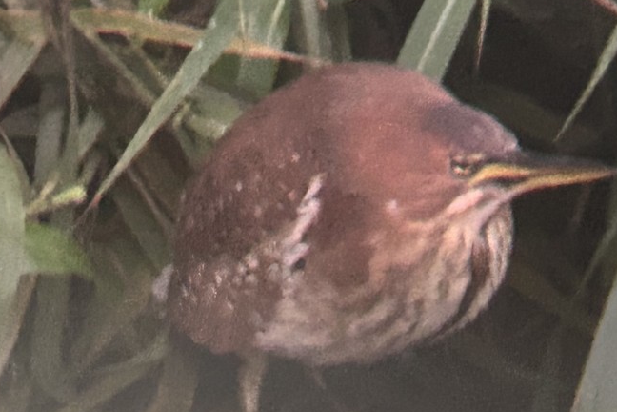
**Give your best guess for how wide the bird seen at (348, 223) is.**
roughly 0.094 m

